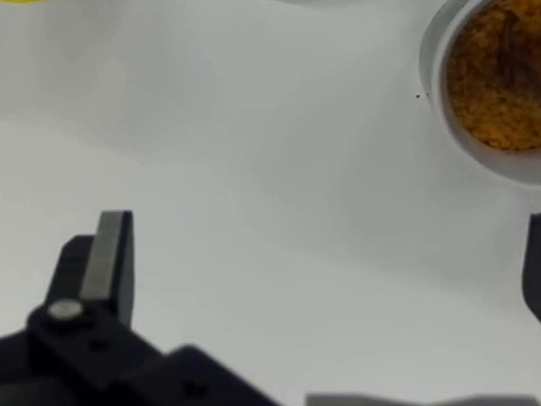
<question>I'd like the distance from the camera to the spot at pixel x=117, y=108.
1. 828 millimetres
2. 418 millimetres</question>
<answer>2</answer>
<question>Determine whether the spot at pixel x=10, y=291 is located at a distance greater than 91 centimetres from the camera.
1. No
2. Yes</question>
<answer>1</answer>
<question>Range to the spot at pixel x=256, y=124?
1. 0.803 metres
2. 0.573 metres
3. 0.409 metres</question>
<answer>3</answer>
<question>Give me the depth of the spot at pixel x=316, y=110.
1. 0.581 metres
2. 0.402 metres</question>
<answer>2</answer>
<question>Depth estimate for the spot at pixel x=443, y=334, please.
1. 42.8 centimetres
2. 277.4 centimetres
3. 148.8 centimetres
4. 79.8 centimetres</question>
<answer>1</answer>
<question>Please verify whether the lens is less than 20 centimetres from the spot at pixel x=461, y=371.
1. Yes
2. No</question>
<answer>2</answer>
